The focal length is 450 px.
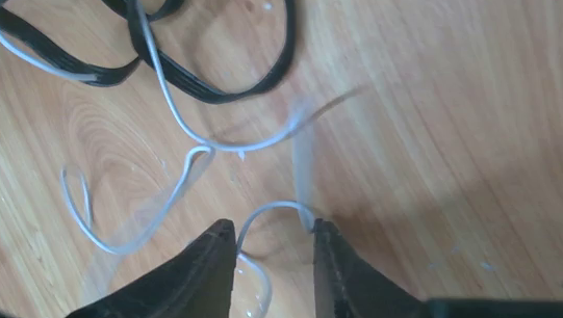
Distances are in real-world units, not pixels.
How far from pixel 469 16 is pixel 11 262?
27.3 cm

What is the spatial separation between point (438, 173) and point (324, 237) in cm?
4.0

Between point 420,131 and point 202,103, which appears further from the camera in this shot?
point 202,103

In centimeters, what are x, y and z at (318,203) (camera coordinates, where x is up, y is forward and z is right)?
(-1.5, 15.2, 1.3)

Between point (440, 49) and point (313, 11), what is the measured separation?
0.041 metres

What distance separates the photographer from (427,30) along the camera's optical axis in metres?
0.125

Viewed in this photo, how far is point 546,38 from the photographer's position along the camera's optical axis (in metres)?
0.111

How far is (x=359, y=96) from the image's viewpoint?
0.452 ft

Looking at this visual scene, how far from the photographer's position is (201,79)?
16.7 centimetres

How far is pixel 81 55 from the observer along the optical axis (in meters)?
0.197

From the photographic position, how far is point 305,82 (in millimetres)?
146

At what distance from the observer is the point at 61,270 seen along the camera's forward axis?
9.37 inches

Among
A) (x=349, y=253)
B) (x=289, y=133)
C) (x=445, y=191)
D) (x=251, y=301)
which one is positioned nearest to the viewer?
(x=349, y=253)

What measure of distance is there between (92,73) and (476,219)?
146mm

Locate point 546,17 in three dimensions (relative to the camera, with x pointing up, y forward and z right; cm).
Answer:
(3.5, 11.0, 6.6)

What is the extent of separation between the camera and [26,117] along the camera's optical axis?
0.227 m

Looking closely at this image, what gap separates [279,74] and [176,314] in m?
0.096

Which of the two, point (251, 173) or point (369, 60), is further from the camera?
point (251, 173)

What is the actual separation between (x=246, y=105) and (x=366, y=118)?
45 mm

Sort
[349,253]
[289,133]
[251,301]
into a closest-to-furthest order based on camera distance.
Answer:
[349,253] < [289,133] < [251,301]

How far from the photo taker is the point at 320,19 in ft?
0.458

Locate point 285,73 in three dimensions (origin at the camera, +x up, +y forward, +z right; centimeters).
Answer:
(2.8, 14.9, 0.1)

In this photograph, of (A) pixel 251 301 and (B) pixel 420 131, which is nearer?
(B) pixel 420 131
